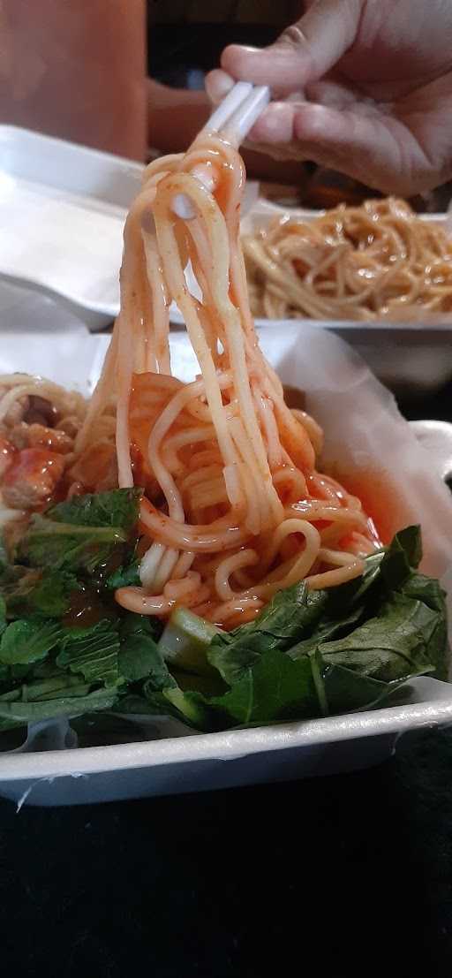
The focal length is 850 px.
Input: distance from camera to the white plastic chopstick located at (229, 128) (mm)? Leave out the unit.
Output: 366
